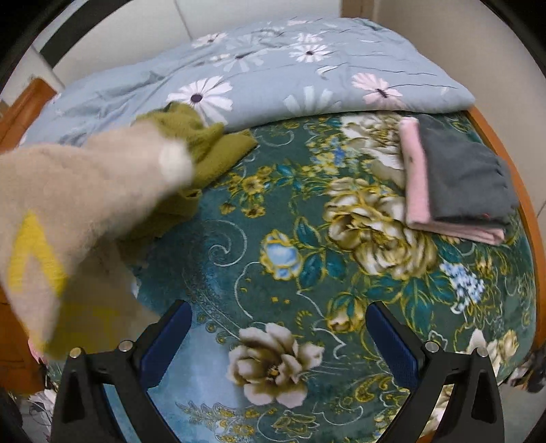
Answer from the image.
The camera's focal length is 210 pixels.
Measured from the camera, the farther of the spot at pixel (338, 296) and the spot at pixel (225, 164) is the spot at pixel (225, 164).
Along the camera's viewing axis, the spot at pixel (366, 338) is 29.7 centimeters out.
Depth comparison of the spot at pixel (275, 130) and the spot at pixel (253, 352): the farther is the spot at pixel (275, 130).
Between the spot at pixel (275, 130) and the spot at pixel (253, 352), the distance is 46.2 centimeters.
